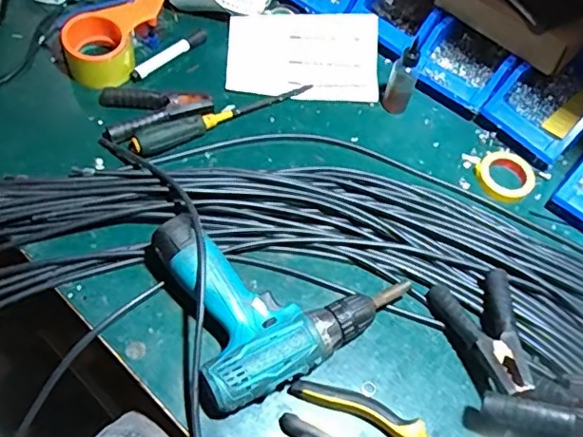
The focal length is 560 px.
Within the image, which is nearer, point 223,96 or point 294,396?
point 294,396

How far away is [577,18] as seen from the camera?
70.5 cm

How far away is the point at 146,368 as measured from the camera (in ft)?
1.797

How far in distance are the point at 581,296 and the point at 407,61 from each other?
13.58 inches

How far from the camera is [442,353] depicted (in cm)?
59.9

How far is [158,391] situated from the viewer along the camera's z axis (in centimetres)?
53.6

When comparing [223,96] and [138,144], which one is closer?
[138,144]

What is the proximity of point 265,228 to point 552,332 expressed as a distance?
0.332m

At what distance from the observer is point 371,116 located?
773mm

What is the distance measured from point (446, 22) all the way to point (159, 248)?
0.501 meters

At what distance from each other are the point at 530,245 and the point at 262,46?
0.446 m

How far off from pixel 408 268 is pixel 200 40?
44.0 centimetres

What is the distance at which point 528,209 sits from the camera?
71.2 centimetres

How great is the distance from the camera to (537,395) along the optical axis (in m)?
0.532

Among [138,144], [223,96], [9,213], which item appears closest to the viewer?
[9,213]

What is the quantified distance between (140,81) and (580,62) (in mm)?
618

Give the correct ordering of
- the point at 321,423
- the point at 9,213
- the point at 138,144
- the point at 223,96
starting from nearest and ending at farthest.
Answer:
the point at 321,423 < the point at 9,213 < the point at 138,144 < the point at 223,96

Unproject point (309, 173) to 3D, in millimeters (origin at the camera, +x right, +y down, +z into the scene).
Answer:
(22, -55, 687)

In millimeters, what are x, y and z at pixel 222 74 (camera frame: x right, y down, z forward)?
(-96, -199, 774)

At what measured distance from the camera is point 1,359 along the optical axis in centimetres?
116.5

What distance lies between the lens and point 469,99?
76.8 centimetres

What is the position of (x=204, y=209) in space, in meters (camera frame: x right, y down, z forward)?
(-0.097, -0.010, 0.630)

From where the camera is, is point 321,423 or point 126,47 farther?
point 126,47
